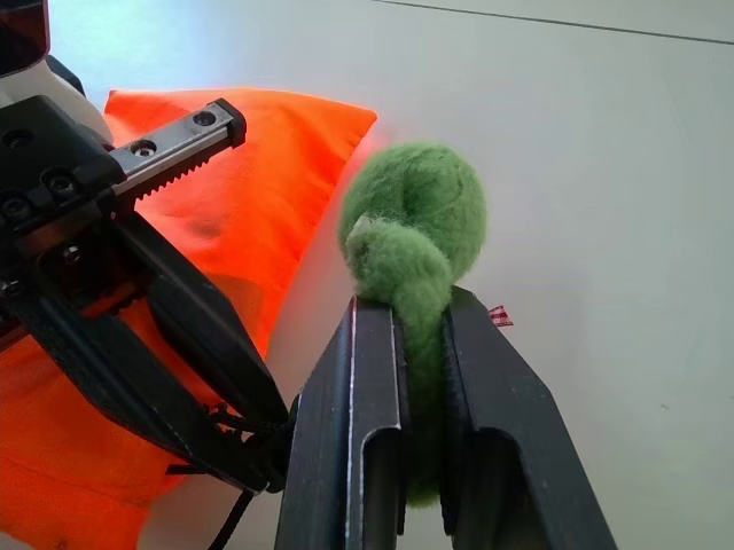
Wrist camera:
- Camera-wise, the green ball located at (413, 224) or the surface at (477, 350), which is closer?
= surface at (477, 350)
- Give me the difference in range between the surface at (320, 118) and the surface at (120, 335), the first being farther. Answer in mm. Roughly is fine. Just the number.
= 101
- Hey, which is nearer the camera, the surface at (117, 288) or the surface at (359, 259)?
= surface at (359, 259)
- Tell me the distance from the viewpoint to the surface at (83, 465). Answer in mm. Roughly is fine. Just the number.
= 114
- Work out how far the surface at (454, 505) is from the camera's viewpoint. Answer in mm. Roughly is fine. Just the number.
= 64
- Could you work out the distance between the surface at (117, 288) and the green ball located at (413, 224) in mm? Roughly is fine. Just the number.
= 92
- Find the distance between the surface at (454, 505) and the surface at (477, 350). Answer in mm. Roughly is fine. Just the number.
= 22
